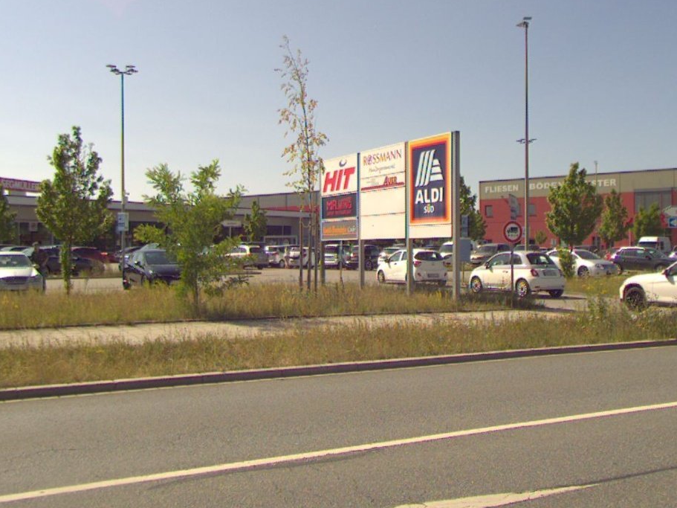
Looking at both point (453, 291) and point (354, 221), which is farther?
point (354, 221)

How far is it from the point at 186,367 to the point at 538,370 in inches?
174

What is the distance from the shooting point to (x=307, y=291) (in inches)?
692

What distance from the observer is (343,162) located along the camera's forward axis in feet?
81.8

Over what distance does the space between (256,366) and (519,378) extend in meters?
3.26

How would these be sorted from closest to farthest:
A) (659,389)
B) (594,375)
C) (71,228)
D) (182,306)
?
(659,389) < (594,375) < (182,306) < (71,228)

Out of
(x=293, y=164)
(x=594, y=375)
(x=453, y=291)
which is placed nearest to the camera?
(x=594, y=375)

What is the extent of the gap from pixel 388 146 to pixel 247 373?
14.2 m

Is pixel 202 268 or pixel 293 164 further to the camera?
pixel 293 164

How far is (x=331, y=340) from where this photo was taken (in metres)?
10.9

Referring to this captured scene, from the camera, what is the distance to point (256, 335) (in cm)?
1186

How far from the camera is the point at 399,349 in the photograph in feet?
35.4

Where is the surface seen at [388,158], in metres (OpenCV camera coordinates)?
(1.54, -2.85, 22.61)

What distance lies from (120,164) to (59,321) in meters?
25.3

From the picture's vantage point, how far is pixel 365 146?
77.8ft

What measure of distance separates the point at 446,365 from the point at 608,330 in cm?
479

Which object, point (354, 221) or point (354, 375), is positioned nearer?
point (354, 375)

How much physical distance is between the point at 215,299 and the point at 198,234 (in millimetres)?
1369

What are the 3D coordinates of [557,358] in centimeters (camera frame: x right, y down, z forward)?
(315, 143, 1061)

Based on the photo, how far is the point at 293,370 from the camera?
9.55 m

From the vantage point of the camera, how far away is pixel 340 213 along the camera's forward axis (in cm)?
2517

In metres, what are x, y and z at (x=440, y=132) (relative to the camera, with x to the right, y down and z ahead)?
(2.82, -3.23, 20.26)

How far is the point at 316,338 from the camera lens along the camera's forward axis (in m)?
11.4
